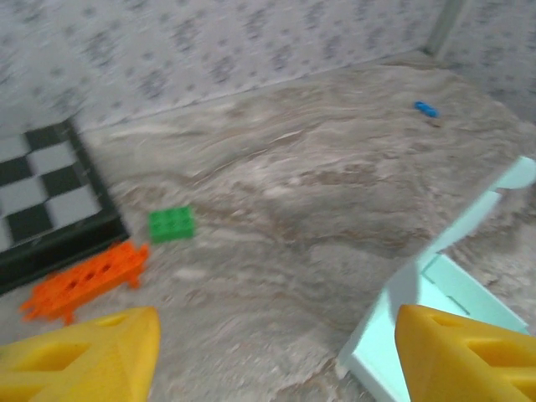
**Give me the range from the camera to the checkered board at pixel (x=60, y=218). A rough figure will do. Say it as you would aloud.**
thirty-three centimetres

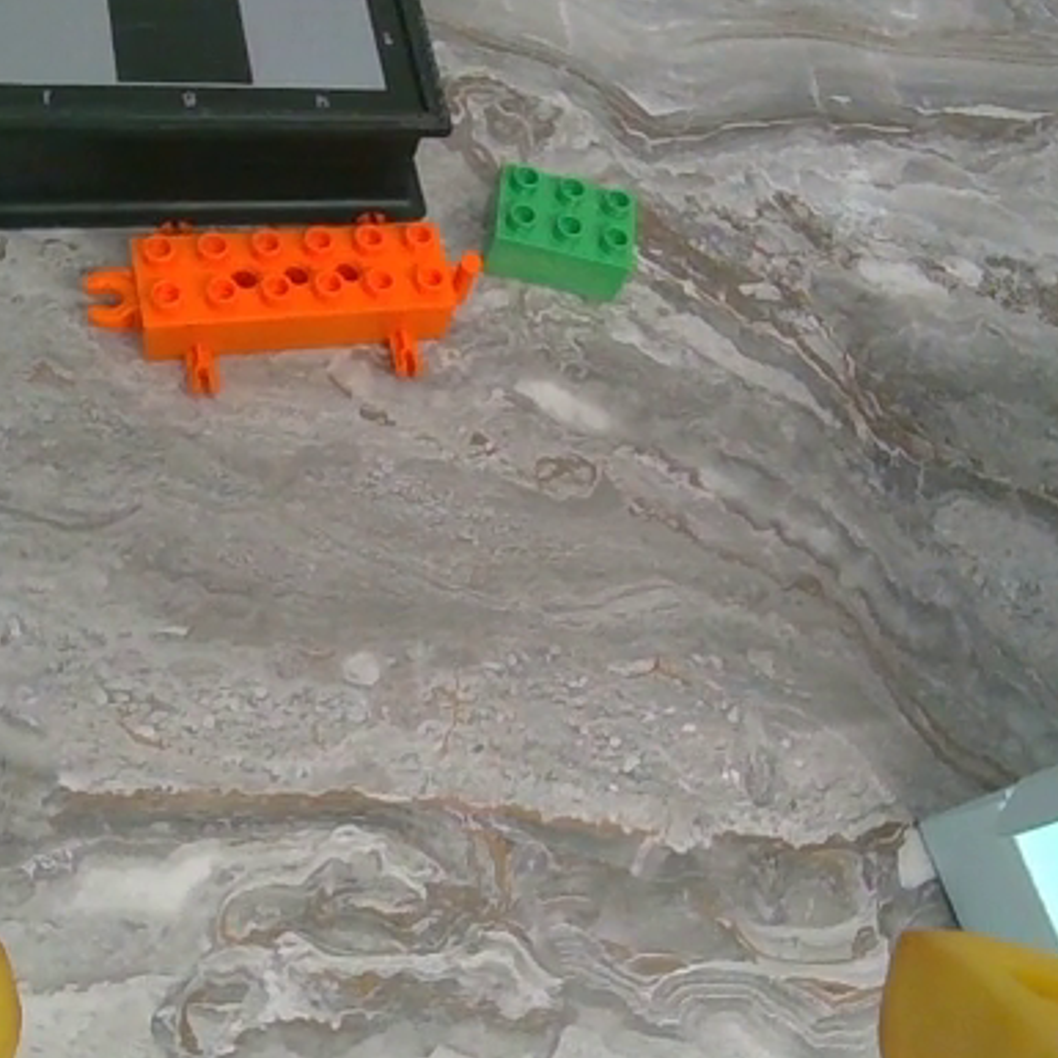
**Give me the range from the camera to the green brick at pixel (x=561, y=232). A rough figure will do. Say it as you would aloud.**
thirty-five centimetres

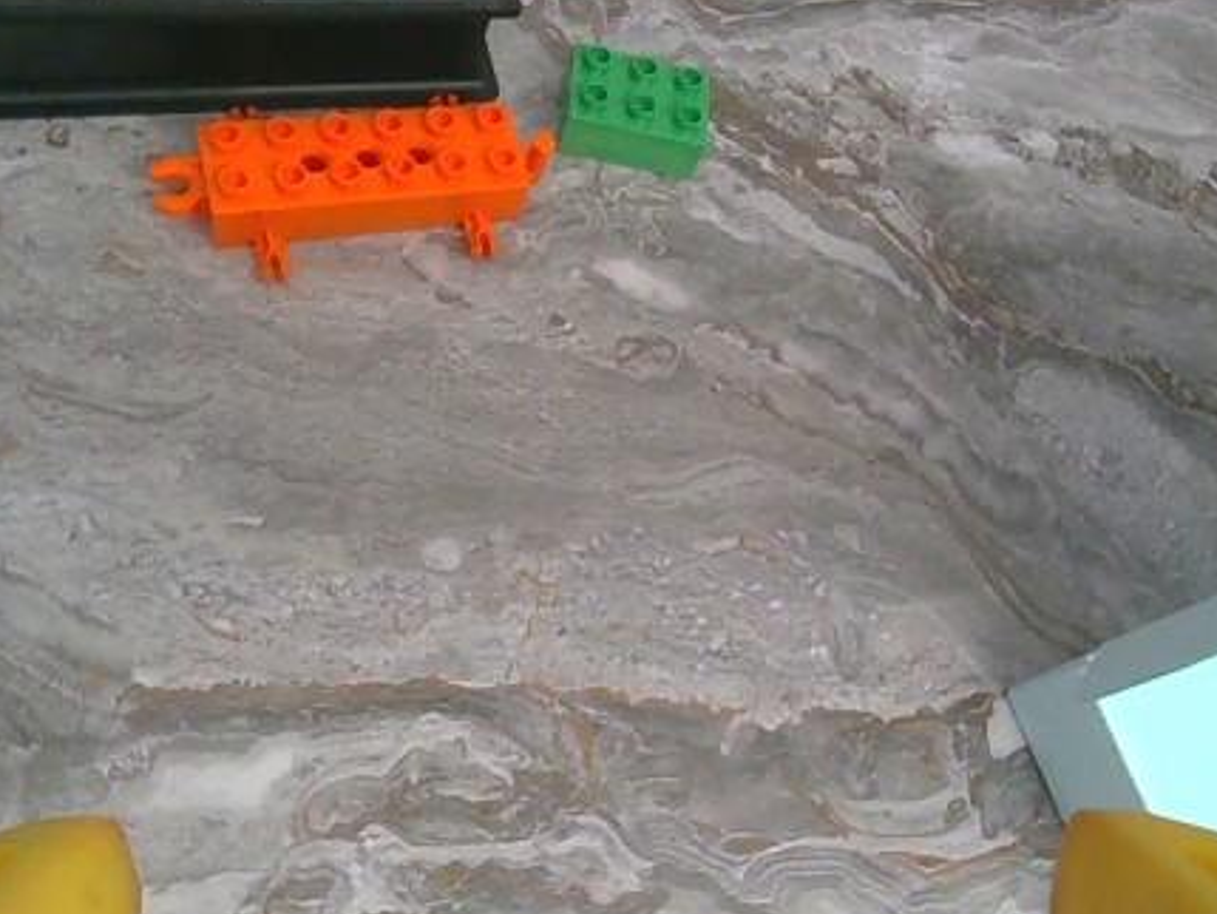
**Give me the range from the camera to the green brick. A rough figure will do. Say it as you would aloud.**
thirty-six centimetres

